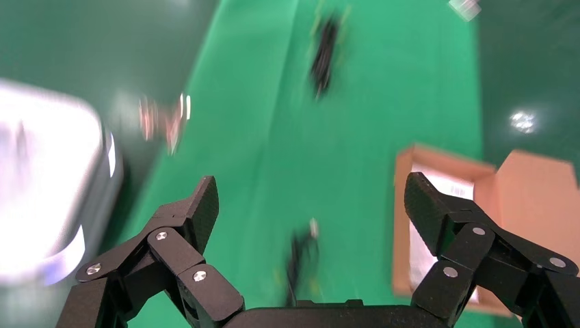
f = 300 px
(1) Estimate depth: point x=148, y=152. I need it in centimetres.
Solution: around 43.9 centimetres
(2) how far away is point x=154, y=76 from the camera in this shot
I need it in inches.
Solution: around 18.8 inches
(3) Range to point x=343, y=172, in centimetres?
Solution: around 51.5 centimetres
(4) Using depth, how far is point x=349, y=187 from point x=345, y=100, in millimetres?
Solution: around 171 millimetres
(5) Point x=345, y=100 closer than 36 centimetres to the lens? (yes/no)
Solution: no
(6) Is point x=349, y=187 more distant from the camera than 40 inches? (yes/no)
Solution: no
